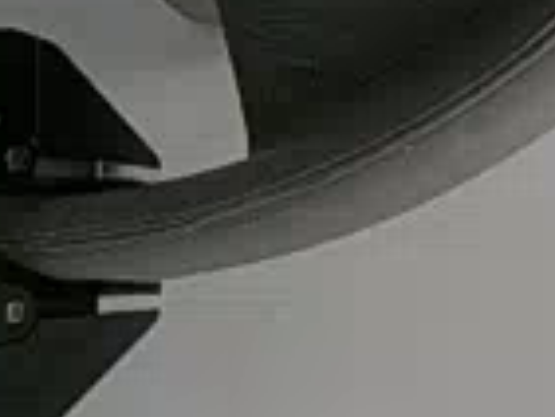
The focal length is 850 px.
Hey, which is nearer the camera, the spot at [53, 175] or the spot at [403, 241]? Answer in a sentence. The spot at [53, 175] is the nearer one.
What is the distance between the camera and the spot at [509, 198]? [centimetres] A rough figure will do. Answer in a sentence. Its depth is about 36 centimetres.
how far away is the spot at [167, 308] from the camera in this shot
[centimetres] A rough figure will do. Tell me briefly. 40 centimetres or so.
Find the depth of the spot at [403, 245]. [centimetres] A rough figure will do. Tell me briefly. Approximately 37 centimetres.
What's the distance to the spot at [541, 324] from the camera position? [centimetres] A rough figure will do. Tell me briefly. Around 35 centimetres.
